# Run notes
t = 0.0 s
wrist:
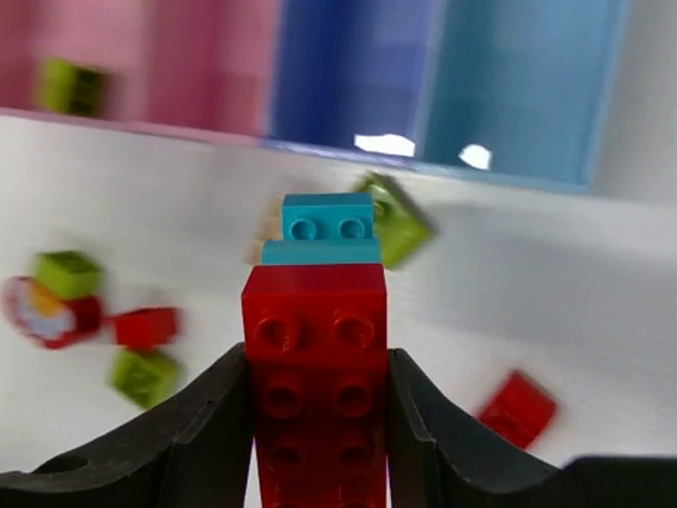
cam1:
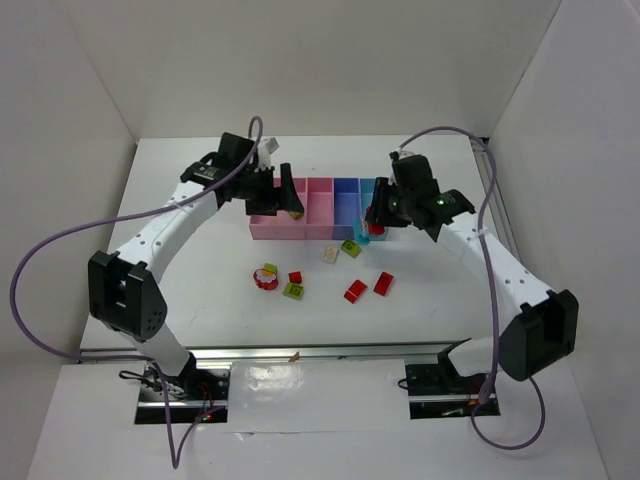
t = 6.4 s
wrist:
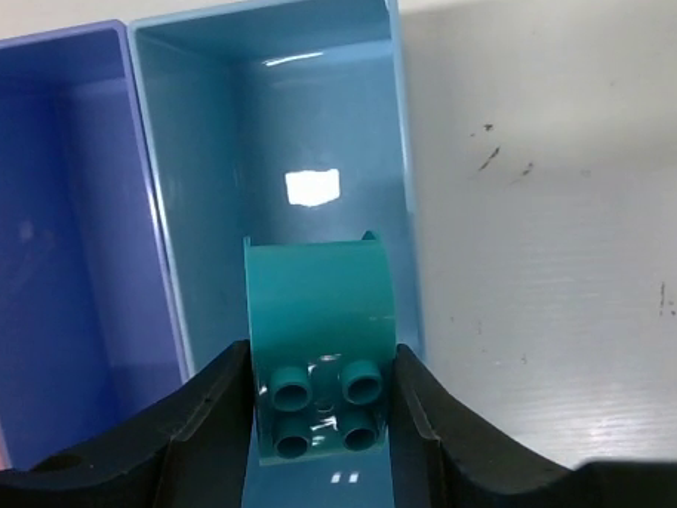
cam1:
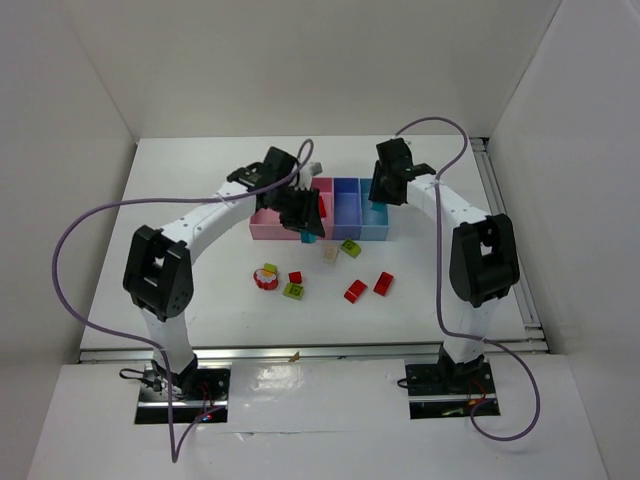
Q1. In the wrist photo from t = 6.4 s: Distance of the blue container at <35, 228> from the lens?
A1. 22.1 centimeters

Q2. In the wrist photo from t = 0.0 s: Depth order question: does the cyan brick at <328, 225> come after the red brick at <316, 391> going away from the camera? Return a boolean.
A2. true

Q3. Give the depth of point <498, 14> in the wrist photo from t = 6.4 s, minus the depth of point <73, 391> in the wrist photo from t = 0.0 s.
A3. -21.6 centimeters

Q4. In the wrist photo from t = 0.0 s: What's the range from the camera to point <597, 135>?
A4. 23.3 centimeters

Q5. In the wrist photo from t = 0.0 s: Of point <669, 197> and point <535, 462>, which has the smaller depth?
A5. point <535, 462>

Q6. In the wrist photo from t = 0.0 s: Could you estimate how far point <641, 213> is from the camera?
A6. 29.1 centimeters

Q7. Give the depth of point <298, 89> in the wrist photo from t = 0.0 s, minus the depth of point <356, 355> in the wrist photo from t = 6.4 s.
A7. 16.5 centimeters

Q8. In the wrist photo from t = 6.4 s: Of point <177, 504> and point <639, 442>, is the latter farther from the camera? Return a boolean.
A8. true

